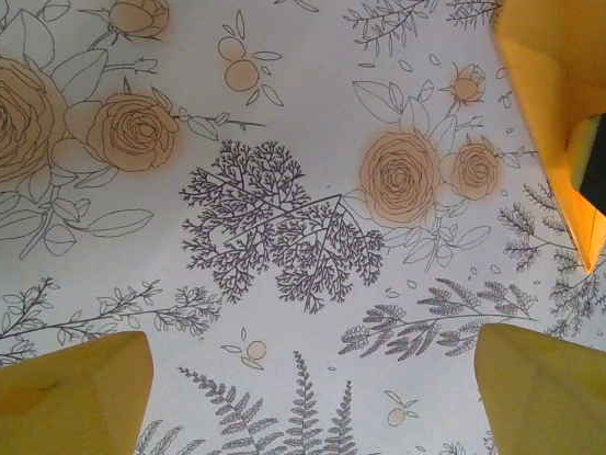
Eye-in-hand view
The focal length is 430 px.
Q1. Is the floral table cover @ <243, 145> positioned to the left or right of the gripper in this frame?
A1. left

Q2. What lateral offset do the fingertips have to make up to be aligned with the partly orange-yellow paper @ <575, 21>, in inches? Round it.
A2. right: 5 inches

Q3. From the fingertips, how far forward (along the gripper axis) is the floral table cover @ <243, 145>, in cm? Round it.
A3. 8 centimetres

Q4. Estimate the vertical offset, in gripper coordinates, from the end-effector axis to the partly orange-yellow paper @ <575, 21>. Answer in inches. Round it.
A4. up: 2 inches

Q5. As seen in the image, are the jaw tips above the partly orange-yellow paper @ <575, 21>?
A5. no

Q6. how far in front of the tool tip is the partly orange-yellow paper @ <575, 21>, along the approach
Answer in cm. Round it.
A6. 16 centimetres

